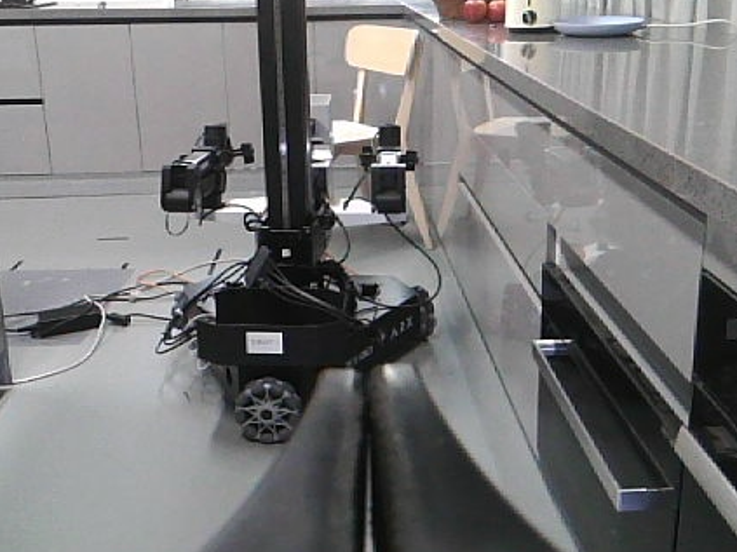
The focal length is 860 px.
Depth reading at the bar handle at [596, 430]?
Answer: Looks like 124cm.
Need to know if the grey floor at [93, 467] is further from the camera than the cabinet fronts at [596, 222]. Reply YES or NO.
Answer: YES
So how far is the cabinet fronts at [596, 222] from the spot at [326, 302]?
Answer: Around 105cm, point to point.
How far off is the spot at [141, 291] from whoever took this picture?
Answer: 286cm from the camera.
